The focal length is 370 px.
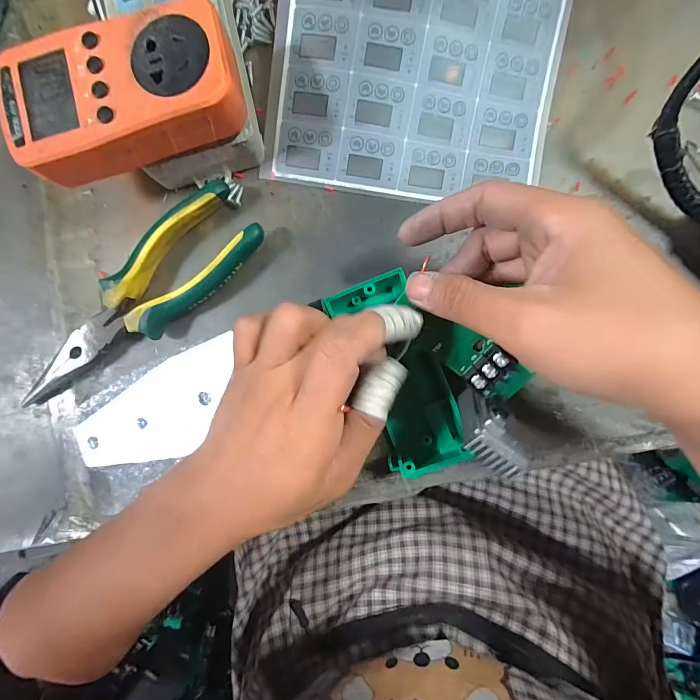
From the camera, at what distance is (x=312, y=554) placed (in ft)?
1.122

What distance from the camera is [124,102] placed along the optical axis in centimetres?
18.2

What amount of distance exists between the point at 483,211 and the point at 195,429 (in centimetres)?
20.1

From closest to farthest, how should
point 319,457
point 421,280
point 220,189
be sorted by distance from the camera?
1. point 319,457
2. point 421,280
3. point 220,189

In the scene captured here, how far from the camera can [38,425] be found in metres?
0.250

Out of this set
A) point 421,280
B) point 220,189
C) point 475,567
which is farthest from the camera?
point 475,567

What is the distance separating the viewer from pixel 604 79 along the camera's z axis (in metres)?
0.254

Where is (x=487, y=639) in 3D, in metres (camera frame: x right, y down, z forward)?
(0.103, 0.221, 0.292)

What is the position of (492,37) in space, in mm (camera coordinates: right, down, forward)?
(88, -196, 235)

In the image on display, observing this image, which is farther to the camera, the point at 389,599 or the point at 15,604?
the point at 389,599

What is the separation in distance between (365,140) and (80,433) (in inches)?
10.45

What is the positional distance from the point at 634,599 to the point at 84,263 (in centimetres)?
51.8

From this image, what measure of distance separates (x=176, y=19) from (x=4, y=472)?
308 mm

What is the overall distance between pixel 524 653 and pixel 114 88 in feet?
1.471

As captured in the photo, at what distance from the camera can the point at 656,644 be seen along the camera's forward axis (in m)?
0.328

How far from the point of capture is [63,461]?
0.819 feet

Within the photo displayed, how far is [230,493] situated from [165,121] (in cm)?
19.3

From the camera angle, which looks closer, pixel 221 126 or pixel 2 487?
pixel 221 126

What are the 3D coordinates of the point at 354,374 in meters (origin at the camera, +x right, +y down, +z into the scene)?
(0.001, 0.010, 0.154)

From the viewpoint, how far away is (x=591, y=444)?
0.244 m

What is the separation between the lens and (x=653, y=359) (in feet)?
0.420

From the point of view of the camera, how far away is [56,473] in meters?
0.248

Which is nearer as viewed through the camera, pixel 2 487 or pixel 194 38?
pixel 194 38
